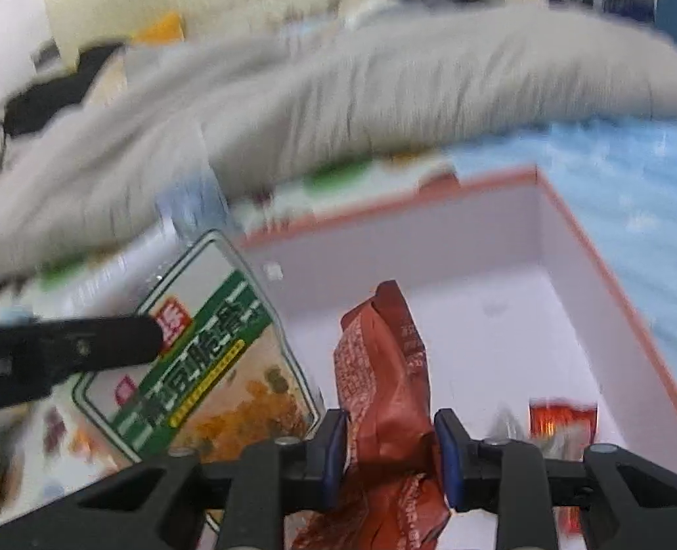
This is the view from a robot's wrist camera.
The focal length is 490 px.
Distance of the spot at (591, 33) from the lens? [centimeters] From where the picture was taken, the spot at (591, 33) is about 64.4 centimeters away.
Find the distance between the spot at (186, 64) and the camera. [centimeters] From the lens, the spot at (186, 64) is about 82.8 centimeters away.
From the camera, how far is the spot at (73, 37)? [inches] The spot at (73, 37) sits 64.2 inches from the camera.
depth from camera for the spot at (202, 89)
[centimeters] The camera sees the spot at (202, 89) at a depth of 81.2 centimeters.
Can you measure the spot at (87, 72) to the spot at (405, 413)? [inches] The actual distance between the spot at (87, 72) and the spot at (405, 413) is close to 65.3 inches.
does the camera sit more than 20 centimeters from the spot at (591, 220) yes
